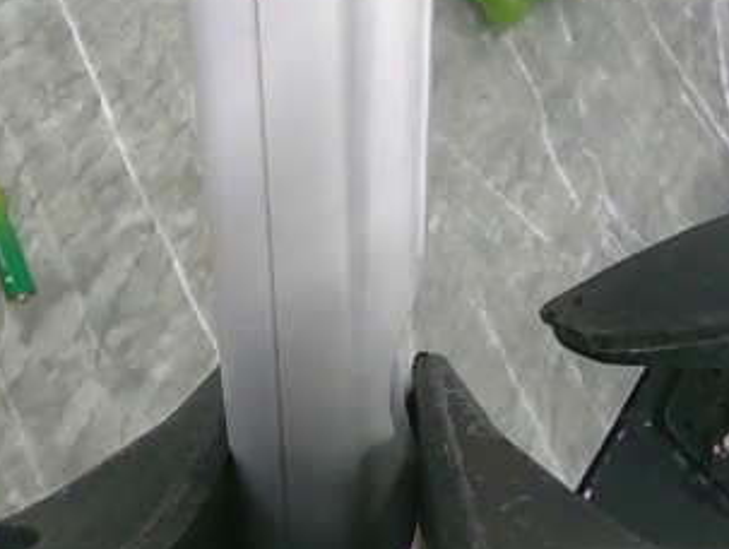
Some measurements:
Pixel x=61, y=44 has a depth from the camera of thirty-eight centimetres.
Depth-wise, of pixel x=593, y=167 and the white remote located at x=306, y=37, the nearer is the white remote located at x=306, y=37.
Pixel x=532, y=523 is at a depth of eight centimetres.
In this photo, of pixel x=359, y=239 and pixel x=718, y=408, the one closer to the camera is pixel x=359, y=239.
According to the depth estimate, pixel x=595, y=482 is forty-three centimetres from the camera.
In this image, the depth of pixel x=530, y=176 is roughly forty-eight centimetres.
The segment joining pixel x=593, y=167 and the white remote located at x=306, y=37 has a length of forty-four centimetres.
